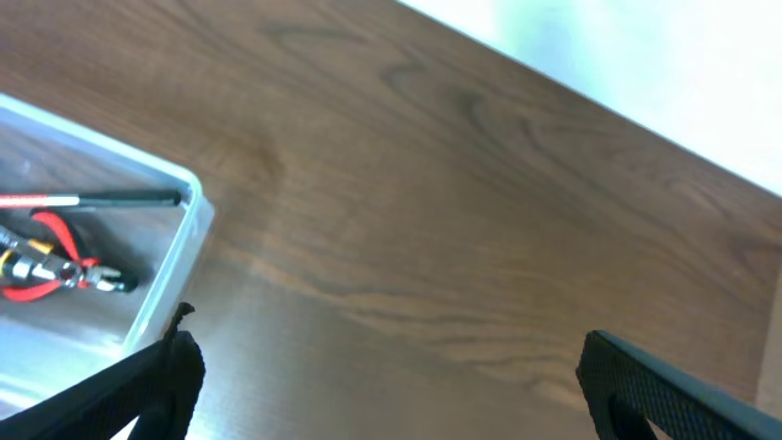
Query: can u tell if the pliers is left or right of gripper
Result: left
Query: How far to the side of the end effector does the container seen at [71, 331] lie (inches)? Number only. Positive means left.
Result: 11.4
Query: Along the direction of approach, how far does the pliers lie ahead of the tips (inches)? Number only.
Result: 8.2
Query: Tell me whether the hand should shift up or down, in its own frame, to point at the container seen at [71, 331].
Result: down
